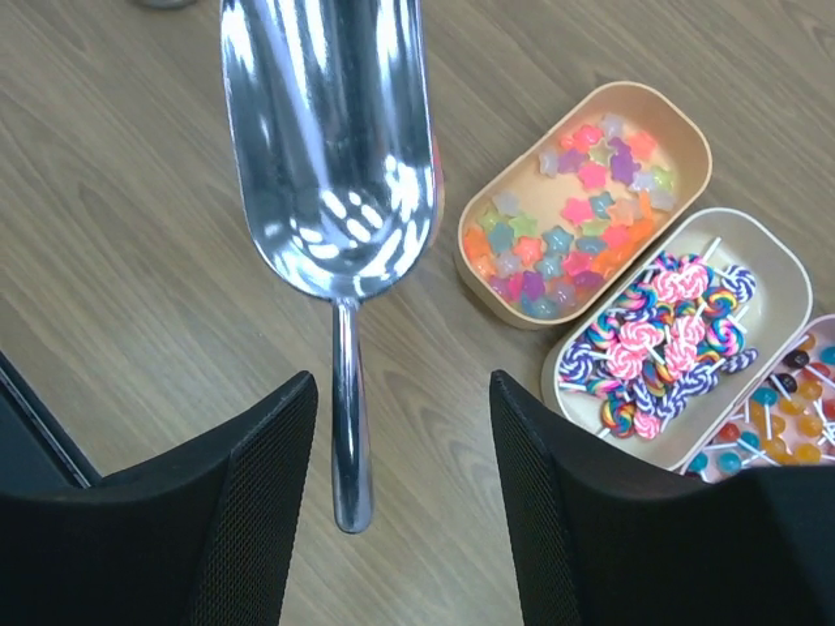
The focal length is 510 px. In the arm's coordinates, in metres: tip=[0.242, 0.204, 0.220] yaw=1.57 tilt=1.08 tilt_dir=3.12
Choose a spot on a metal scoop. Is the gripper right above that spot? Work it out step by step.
Metal scoop: at (322, 74)
Going straight down, the gripper lands at: (399, 407)
Offset right in the image: about -0.020 m
Offset up in the image: about 0.077 m
Image right, in the arm's axes = (cos(yaw), sin(yaw)) = (cos(1.57), sin(1.57)) = (0.001, 1.000)
Image up, in the arm's axes = (-sin(yaw), cos(yaw)) = (-1.000, 0.001)
Move = offset right * image right + offset up * image up = -0.020 * (0.001, 1.000) + 0.077 * (-1.000, 0.001) = (-0.077, -0.020) m
New position = tip + move = (0.242, 0.204) + (-0.077, -0.020) = (0.165, 0.184) m
Length of the move = sqrt((-0.077)^2 + (-0.020)^2) = 0.080 m
Lined up (within 0.02 m)? 0.080 >= 0.02, so no
